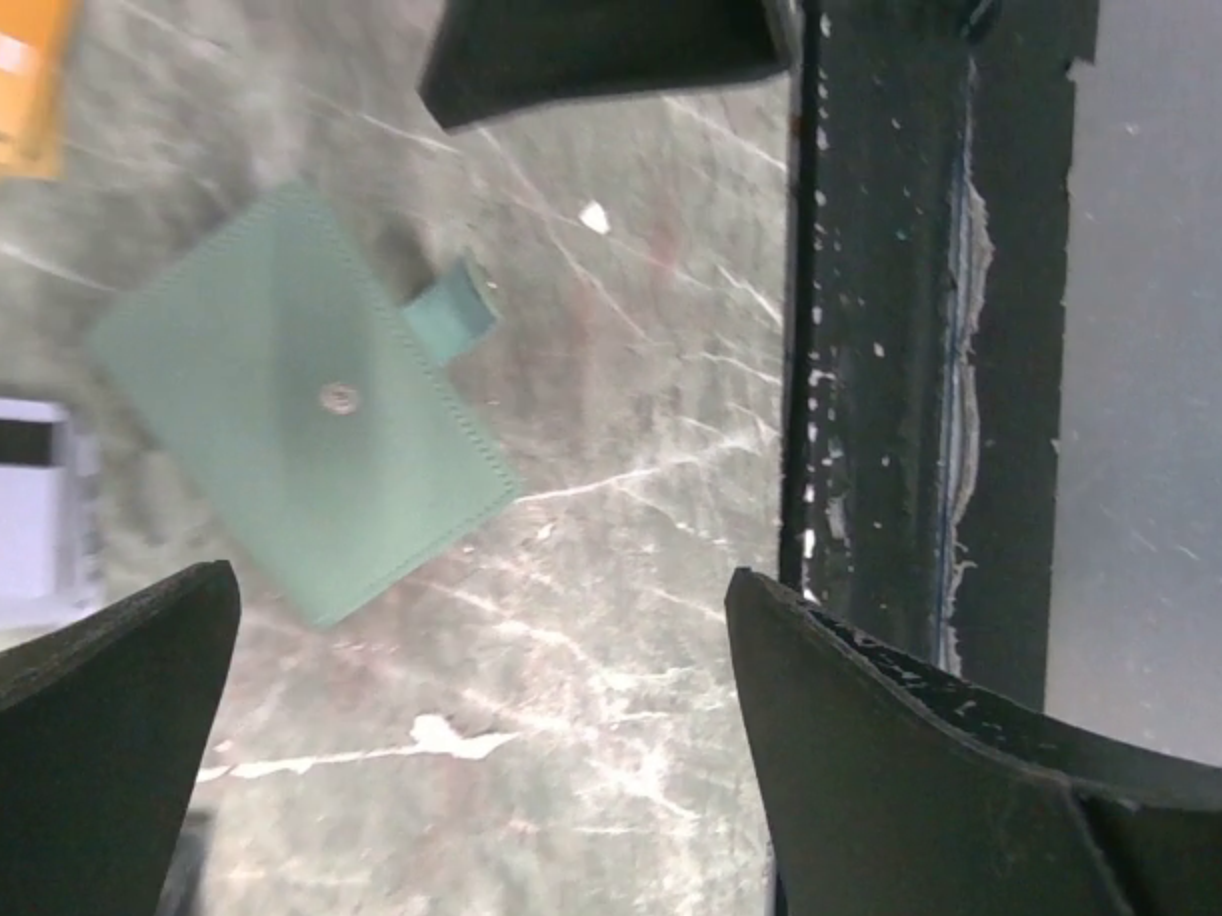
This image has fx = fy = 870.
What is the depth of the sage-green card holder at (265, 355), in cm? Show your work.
Actual span: about 10.4 cm
Edges: (224, 228), (452, 543)
Apparent span = sqrt((452 - 224)^2 + (543 - 228)^2) = 389 px
Depth = focal length * actual span / apparent span = 870 * 10.4 / 389 = 23.3 cm
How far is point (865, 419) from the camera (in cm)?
32.0
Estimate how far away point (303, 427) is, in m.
0.234
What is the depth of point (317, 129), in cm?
25.4
